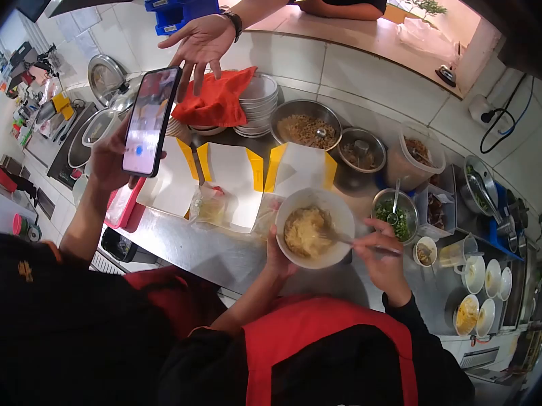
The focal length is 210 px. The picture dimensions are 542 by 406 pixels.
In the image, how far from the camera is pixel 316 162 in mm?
533

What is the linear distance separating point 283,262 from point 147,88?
0.388 meters

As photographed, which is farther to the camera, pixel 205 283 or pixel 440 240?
pixel 205 283

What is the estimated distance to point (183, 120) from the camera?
56.2cm

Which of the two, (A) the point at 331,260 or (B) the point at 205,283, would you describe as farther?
(B) the point at 205,283

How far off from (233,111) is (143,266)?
1358 millimetres

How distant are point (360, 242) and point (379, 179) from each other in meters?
0.414

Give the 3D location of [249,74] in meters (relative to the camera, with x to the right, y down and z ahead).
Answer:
(-0.067, -0.404, 0.567)

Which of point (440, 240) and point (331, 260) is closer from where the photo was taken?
point (331, 260)

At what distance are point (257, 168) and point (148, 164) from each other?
294 millimetres

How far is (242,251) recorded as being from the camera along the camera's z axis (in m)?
0.574

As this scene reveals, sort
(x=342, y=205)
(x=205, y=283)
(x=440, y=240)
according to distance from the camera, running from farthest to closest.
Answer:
(x=205, y=283), (x=440, y=240), (x=342, y=205)

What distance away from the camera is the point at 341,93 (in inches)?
22.45

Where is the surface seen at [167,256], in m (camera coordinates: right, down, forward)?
(-0.313, 0.163, 0.563)

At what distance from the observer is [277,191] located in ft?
1.866

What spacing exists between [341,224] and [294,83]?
0.485 metres

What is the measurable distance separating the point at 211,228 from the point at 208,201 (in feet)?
0.285

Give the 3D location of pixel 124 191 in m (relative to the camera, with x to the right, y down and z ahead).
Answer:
(-0.531, -0.044, 0.625)

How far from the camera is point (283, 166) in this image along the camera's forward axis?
0.550 metres

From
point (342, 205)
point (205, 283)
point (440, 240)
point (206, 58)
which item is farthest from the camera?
point (205, 283)

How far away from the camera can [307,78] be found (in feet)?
1.923

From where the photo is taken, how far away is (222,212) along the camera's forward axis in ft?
1.943

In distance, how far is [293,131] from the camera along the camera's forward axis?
0.620 meters
